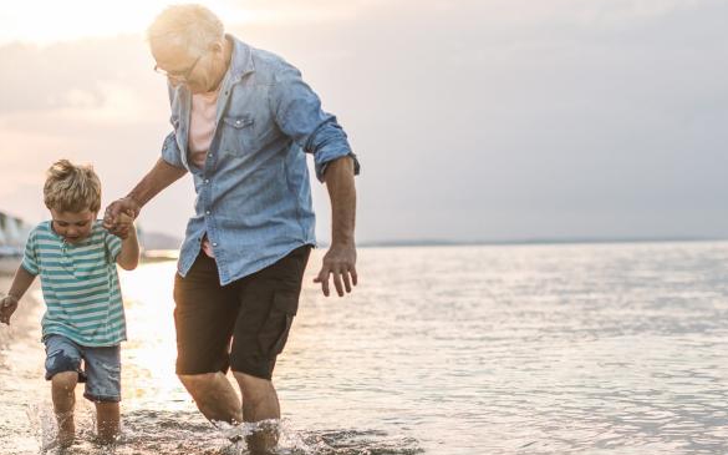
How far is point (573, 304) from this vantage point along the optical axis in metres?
23.9

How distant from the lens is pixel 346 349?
13.8m

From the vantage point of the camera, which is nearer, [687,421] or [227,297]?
[227,297]

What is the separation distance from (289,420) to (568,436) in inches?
83.4

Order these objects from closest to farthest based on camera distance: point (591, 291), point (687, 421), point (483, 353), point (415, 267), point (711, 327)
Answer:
1. point (687, 421)
2. point (483, 353)
3. point (711, 327)
4. point (591, 291)
5. point (415, 267)

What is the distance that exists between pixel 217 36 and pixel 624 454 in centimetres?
300

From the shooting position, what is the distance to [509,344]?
13941 millimetres

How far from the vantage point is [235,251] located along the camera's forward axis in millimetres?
5273

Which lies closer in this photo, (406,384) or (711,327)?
(406,384)

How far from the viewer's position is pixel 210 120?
5.36 metres

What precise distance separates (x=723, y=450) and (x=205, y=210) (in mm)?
3017

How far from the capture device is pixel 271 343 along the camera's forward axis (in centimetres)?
532

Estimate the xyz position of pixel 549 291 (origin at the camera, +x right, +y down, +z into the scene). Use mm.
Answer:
(5533, 1893, 32894)

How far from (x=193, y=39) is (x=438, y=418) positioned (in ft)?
11.6

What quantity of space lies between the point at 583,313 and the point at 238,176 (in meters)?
15.9

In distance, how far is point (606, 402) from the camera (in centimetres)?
819

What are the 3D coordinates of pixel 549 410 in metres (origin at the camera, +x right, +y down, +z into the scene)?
(1.32, 1.30, 7.80)

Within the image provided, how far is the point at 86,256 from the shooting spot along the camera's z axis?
595cm

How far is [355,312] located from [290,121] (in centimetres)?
1812

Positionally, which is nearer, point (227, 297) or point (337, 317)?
point (227, 297)

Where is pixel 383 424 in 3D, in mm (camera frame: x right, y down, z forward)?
(133, 1313, 7408)

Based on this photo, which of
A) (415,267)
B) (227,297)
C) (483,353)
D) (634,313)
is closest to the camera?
(227,297)

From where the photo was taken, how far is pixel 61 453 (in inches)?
241
